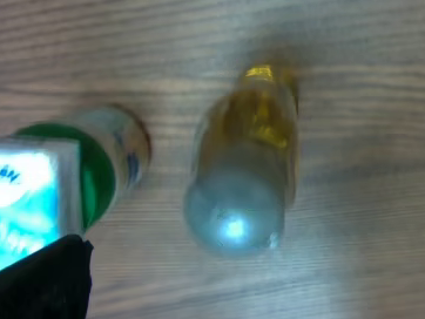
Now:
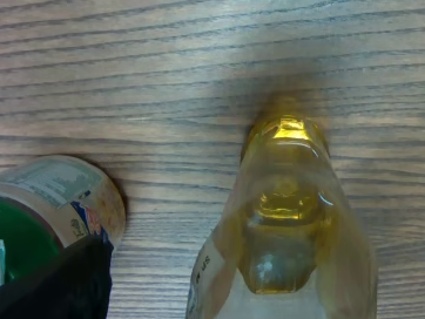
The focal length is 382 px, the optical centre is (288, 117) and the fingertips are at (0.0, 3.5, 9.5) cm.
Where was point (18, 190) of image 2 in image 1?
[78, 123]
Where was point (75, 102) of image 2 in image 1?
[107, 64]
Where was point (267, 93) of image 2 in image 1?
[250, 51]
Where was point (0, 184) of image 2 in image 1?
[64, 118]
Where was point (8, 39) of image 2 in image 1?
[56, 19]
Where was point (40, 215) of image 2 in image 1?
[94, 138]
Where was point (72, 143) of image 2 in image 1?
[106, 95]
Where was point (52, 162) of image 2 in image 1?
[94, 109]
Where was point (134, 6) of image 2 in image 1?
out of view
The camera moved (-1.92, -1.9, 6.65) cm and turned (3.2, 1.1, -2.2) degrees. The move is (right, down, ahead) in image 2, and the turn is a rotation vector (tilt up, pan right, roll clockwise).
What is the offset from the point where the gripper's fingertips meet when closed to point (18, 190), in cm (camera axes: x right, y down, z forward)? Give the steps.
Same point in image 1: (78, 123)
Lens distortion: small
With the camera's turn undone = (78, 123) rotated by (-3.2, -1.1, 2.2) degrees = (67, 136)
Shift in y = 136 - 190 = -54 px
Pixels from centre = 136 - 117 = 19 px
Depth = (focal length × move down - pixels from centre × move ahead) / shift = (382 × (-1.9) - 19 × 6.65) / (-54) = (-725.8 - 126.35) / (-54) = -852.15 / (-54) = 15.8 cm
Right of the camera ≈ -11.3 cm
Down from the camera ≈ 3.1 cm
From the fingertips = (right, down, depth) - fingertips = (-11.3, 3.1, 15.8) - (0.0, 3.5, 9.5) = (-11.3, -0.4, 6.3) cm
Between the fingers? no
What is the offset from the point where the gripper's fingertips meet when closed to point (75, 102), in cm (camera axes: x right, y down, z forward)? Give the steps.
Same point in image 1: (107, 64)
Lens distortion: small
With the camera's turn undone = (107, 64) rotated by (-3.2, -1.1, 2.2) degrees = (101, 78)
Shift in x = 101 - 75 = 26 px
Pixels from centre = 101 - 288 = -187 px
Depth = (focal length × move right - pixels from centre × move ahead) / shift = (382 × (-1.92) - (-187) × 6.65) / 26 = (-733.44 - (-1243.55)) / 26 = 510.11 / 26 = 19.6 cm
Right of the camera = (x - centre x) × depth / focal length = (75 - 288) × 19.6 / 382 = -10.9 cm
Down from the camera = (y - centre y) × depth / focal length = (102 - 117) × 19.6 / 382 = -0.8 cm
From the fingertips = (right, down, depth) - fingertips = (-10.9, -0.8, 19.6) - (0.0, 3.5, 9.5) = (-10.9, -4.3, 10.1) cm
Between the fingers? no
